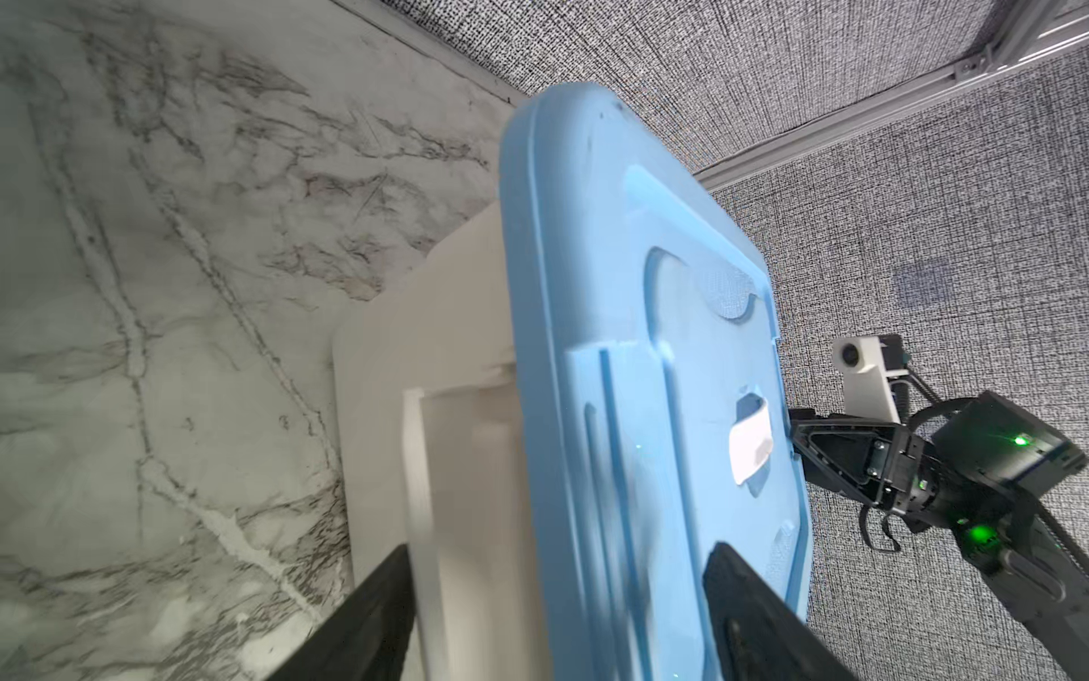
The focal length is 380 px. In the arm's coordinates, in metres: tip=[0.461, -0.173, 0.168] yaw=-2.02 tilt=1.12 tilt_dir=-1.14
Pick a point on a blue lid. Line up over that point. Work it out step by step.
Blue lid: at (644, 308)
Where the gripper would land: (557, 570)
Offset right in the picture ≈ 0.008 m
Offset up in the picture ≈ 0.062 m
Picture right, in the arm's axes = (cos(yaw), sin(yaw)) = (cos(-2.02), sin(-2.02)) = (-0.434, -0.901)
Picture up, in the arm's axes = (-sin(yaw), cos(yaw)) = (0.901, -0.434)
Move = offset right * picture right + offset up * picture up = 0.008 * (-0.434, -0.901) + 0.062 * (0.901, -0.434) = (0.052, -0.034) m
New position = tip + move = (0.461, -0.173) + (0.052, -0.034) = (0.513, -0.207) m
Distance to move = sqrt(0.052^2 + (-0.034)^2) = 0.062 m
Lined up to begin with (within 0.02 m)? 0.062 >= 0.02, so no
